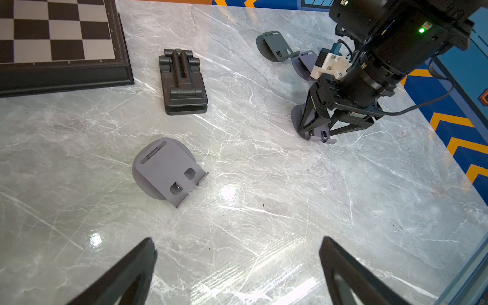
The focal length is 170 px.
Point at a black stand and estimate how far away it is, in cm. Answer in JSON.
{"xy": [183, 81], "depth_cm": 27.2}
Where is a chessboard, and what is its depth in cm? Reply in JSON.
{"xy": [52, 31], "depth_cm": 23.6}
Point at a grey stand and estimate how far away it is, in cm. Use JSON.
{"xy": [303, 63], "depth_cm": 40.1}
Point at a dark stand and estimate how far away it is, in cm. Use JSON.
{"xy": [274, 46], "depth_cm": 39.4}
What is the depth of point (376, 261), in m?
0.291
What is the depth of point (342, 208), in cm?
31.0
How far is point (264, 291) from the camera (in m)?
0.229
